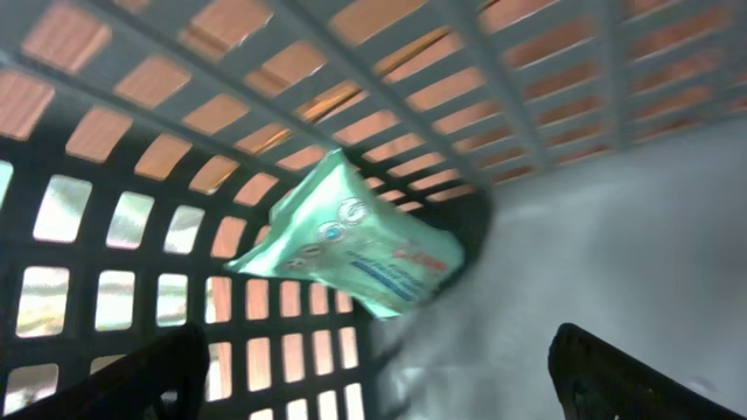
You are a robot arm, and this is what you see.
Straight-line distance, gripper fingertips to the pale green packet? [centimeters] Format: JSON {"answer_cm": 9.4}
